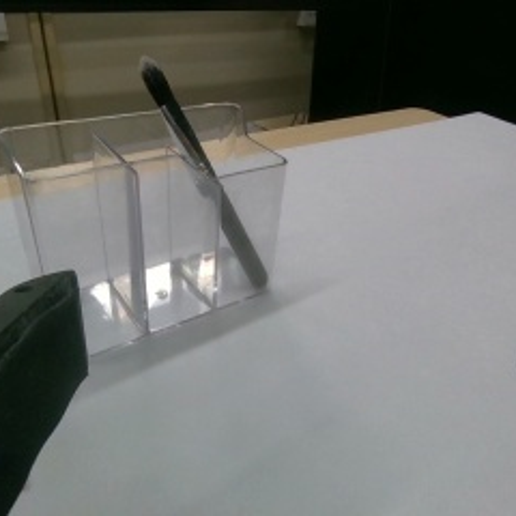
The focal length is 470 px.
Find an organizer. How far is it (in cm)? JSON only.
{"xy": [121, 213], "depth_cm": 20.1}
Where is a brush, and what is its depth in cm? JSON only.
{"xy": [153, 76], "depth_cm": 23.2}
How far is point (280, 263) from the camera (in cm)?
31.6
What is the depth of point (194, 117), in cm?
26.1
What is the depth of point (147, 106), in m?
1.541
